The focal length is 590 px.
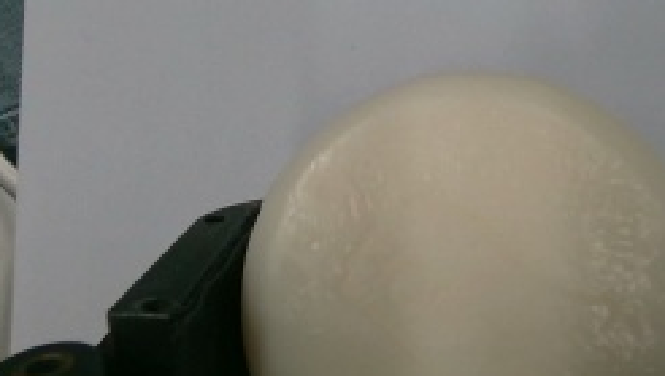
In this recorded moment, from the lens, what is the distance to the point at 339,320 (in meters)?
0.07

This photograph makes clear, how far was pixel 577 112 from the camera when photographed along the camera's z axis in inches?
2.79

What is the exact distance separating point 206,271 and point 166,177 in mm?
60

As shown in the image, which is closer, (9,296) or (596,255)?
(596,255)

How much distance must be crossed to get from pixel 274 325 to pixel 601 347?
3.9 centimetres

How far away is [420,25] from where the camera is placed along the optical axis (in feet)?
0.42

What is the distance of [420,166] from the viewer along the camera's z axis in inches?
2.79

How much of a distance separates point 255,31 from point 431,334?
0.09 metres

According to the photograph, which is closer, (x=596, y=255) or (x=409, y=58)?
(x=596, y=255)

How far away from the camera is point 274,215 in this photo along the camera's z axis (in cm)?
7.6

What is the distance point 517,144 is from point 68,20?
0.11 metres

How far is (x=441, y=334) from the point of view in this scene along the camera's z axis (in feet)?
0.22

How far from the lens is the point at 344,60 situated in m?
0.13

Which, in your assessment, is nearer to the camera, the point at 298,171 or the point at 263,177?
the point at 298,171

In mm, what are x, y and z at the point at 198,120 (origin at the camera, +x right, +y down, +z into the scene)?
(-28, -15, 132)

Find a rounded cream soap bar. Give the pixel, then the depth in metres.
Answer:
[482, 304], 0.067 metres

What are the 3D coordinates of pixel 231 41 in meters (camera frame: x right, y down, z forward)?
(-0.022, -0.032, 0.134)

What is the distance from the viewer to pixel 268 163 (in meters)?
0.13
